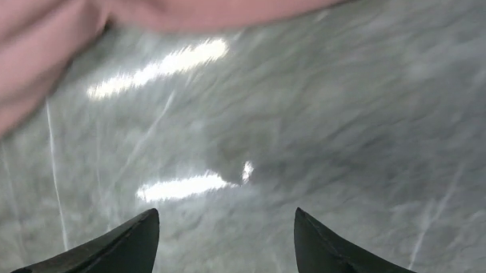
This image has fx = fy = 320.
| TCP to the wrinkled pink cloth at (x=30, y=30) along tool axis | 9 centimetres. |
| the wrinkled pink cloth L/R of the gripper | Left. |
